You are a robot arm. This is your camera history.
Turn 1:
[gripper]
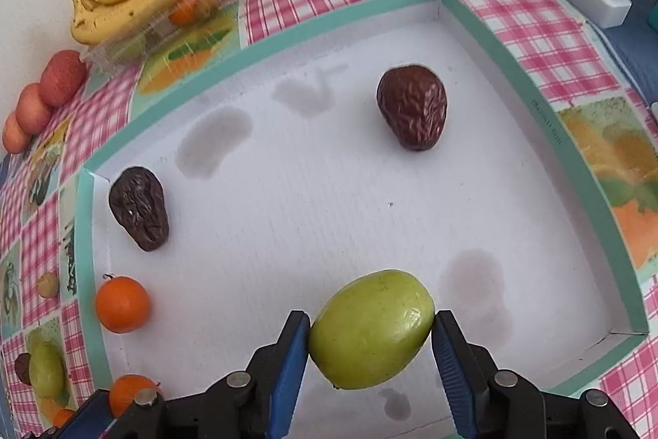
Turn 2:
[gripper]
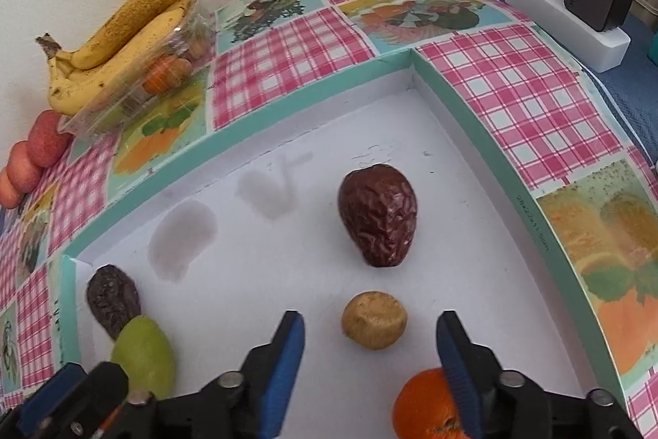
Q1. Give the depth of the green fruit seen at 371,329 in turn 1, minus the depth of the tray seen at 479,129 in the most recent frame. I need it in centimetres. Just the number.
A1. -3.2

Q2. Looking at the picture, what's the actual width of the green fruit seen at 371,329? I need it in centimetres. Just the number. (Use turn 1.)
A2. 4.9

